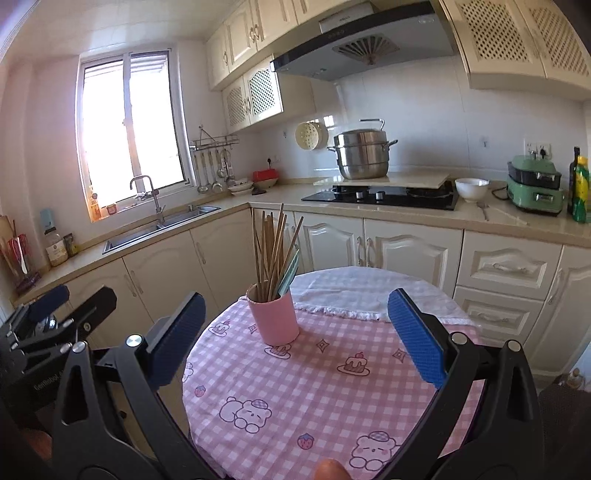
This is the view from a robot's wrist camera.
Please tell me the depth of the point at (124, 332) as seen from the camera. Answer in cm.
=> 91.6 centimeters.
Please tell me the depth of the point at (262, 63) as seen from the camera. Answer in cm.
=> 128.1 centimeters.
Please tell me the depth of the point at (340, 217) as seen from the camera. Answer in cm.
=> 97.6 centimeters.
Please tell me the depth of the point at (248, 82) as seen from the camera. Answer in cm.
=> 145.0 centimeters.
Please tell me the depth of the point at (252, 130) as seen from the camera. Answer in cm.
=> 184.7 centimeters.
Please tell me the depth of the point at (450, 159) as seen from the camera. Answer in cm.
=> 99.6 centimeters.
